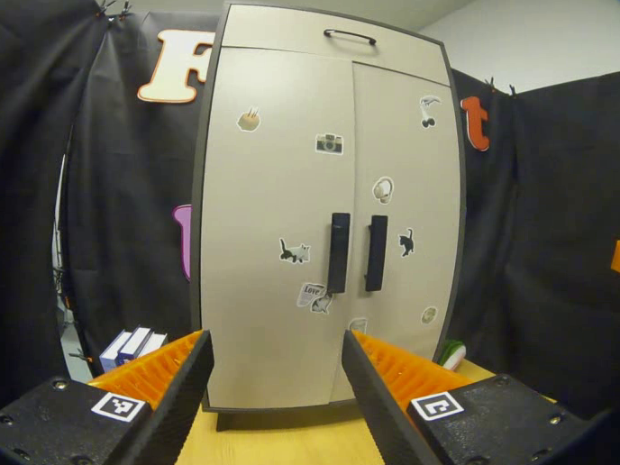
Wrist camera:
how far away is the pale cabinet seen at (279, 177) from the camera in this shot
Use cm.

~41.9 centimetres.

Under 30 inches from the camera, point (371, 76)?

Yes.

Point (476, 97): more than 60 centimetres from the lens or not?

Yes.

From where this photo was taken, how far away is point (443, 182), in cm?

~49.7 centimetres.

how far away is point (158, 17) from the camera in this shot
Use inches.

~23.0 inches.

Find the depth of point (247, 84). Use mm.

~398 millimetres.

